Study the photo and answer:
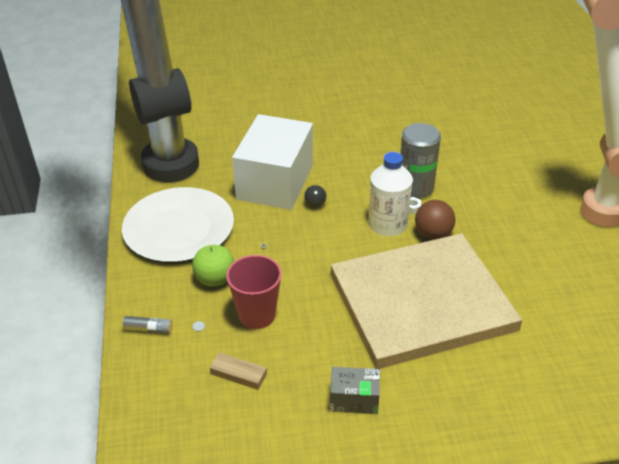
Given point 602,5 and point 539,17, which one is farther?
point 539,17

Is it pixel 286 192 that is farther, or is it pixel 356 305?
pixel 286 192

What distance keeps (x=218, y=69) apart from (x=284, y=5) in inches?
13.17

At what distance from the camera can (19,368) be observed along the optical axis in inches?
80.06

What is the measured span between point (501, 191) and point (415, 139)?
20.5 centimetres

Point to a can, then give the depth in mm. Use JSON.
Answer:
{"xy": [421, 157], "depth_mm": 1310}

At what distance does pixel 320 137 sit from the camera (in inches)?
59.70

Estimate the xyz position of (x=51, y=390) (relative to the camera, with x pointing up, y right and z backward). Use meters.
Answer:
(-0.404, -0.658, -1.983)

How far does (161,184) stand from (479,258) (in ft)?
1.92

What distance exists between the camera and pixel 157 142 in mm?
1381

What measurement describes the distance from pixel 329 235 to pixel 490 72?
0.63 m

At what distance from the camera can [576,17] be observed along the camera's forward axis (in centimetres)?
187.2

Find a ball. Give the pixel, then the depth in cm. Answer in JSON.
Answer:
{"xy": [434, 219], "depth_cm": 125.2}

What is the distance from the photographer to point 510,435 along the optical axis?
40.14 inches

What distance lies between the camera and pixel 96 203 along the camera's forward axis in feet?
8.29

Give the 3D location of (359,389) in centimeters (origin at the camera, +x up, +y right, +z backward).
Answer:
(-20.7, 6.6, -102.3)

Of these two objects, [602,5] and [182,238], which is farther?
[182,238]

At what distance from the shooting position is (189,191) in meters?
1.38

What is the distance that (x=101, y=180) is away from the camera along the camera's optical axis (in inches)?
102.97
